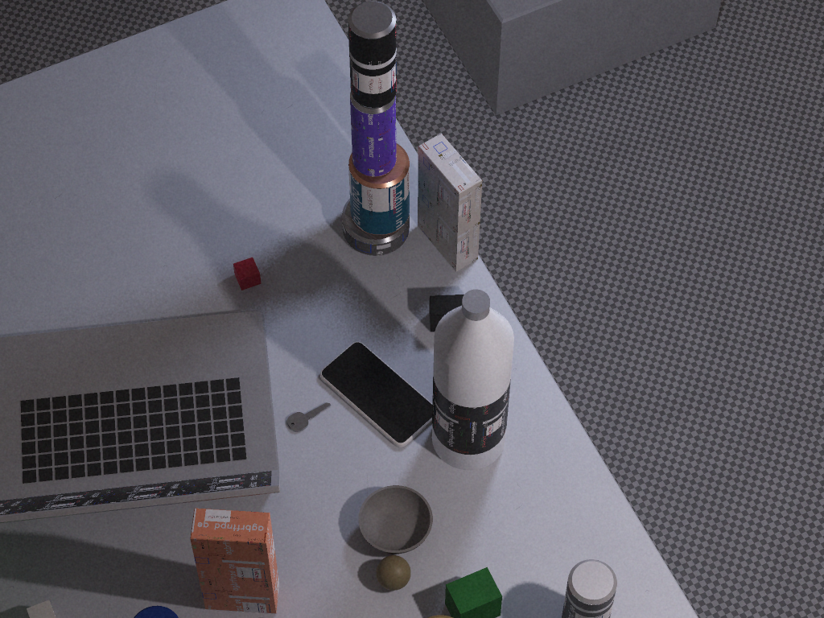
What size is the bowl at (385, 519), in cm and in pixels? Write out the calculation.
Actual span: about 8.6 cm
Endpoints: (358, 519), (432, 519)
Span in the image = 432 - 358 = 74 px
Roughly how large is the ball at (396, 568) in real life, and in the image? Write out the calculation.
Actual span: about 3.9 cm
Endpoints: (381, 585), (405, 560)
Span in the image = sqrt((405 - 381)^2 + (585 - 560)^2) = 35 px
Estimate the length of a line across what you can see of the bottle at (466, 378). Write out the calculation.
Actual span: about 8.6 cm
Endpoints: (433, 378), (510, 380)
Span in the image = sqrt((510 - 433)^2 + (380 - 378)^2) = 77 px
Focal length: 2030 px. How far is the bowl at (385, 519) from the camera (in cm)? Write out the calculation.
Distance = focal length * actual span / span in the image = 2030 * 8.6 / 74 = 235.9 cm
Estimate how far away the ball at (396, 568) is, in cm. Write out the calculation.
Distance = focal length * actual span / span in the image = 2030 * 3.9 / 35 = 226.2 cm
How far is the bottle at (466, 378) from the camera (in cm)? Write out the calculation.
Distance = focal length * actual span / span in the image = 2030 * 8.6 / 77 = 226.7 cm
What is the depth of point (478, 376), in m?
2.209
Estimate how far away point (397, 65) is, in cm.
359.6
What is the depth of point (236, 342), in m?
2.479
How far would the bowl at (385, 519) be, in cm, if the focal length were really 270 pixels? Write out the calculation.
Distance = focal length * actual span / span in the image = 270 * 8.6 / 74 = 31.4 cm
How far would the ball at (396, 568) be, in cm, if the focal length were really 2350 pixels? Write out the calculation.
Distance = focal length * actual span / span in the image = 2350 * 3.9 / 35 = 261.9 cm
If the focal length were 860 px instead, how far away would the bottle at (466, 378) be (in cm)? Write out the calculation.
Distance = focal length * actual span / span in the image = 860 * 8.6 / 77 = 96.1 cm
